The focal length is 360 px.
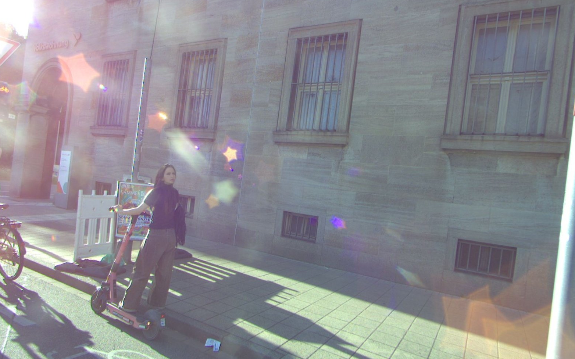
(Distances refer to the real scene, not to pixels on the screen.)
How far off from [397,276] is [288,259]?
7.07 ft

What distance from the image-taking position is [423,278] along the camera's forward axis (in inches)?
249

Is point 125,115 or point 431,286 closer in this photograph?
point 431,286

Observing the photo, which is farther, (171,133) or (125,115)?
(125,115)

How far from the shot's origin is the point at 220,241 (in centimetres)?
842

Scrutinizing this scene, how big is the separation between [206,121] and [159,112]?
1.80 m

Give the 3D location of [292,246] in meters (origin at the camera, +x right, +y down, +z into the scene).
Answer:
(0.09, 1.36, 7.57)

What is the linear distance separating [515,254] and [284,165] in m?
4.39

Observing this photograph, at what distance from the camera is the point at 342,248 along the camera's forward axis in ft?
23.2

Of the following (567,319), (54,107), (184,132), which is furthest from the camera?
(54,107)

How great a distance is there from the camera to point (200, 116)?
950 cm

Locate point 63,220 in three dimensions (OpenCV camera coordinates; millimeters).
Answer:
(-6001, 1047, 9321)

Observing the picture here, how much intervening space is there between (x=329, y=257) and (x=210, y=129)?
417 centimetres

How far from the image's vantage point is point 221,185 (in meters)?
8.60

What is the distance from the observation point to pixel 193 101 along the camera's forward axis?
9.68 metres

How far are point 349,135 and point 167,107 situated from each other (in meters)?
5.22

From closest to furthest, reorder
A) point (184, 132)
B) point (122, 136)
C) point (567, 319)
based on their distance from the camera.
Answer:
point (567, 319), point (184, 132), point (122, 136)

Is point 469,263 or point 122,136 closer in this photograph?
point 469,263

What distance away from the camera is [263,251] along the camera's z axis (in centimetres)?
786

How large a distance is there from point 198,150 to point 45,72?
8.23 metres

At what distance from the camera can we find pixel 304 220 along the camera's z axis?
768 centimetres

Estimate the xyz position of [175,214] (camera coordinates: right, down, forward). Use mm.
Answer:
(-1258, 372, 3979)

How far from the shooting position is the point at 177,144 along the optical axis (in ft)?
30.9
